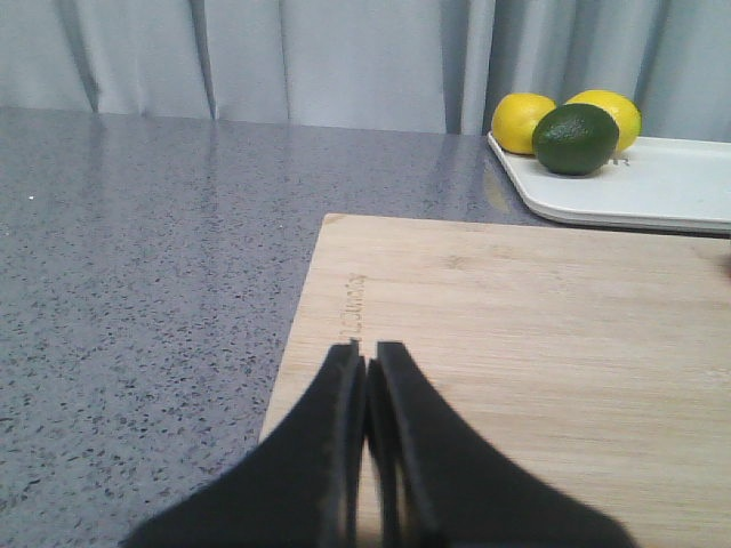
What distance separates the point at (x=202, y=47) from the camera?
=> 63.6 cm.
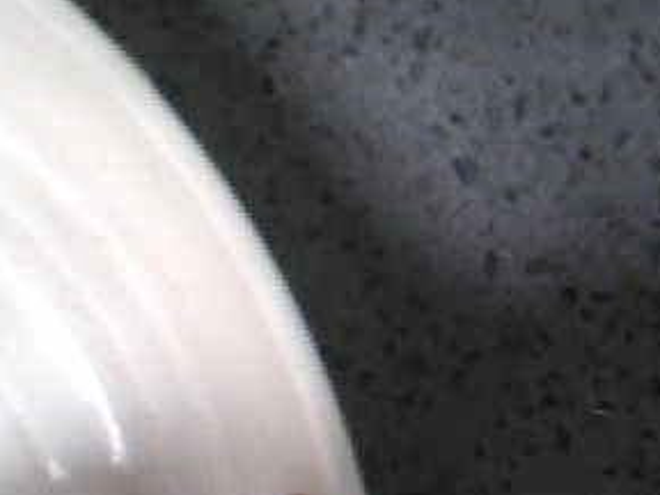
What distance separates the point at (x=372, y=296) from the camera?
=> 13.3 cm.
